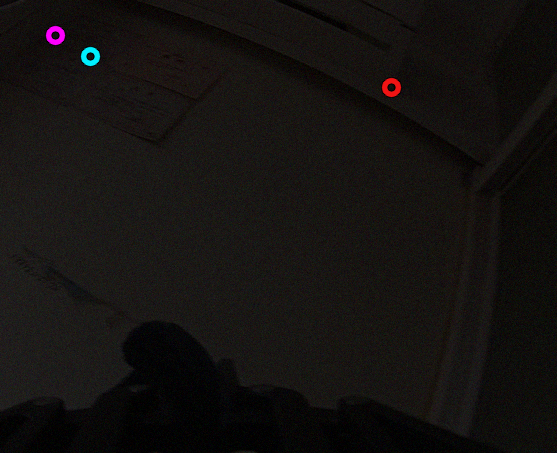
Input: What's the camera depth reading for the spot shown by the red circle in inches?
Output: 23.7 inches
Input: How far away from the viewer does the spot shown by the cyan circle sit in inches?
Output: 21.6 inches
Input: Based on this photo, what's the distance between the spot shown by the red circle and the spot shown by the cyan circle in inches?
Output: 17.5 inches
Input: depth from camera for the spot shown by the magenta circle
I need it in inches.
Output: 22.0 inches
